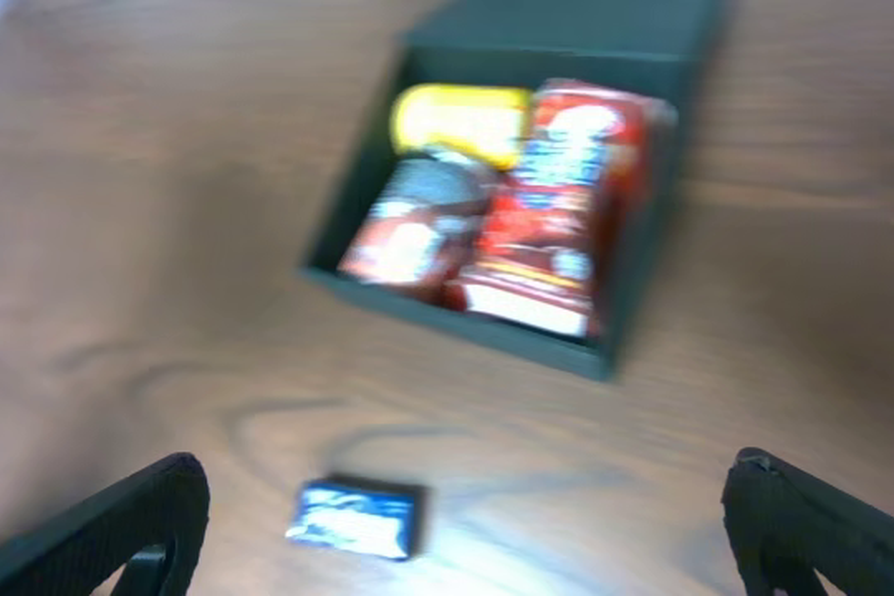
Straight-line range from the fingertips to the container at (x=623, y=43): 12 in.
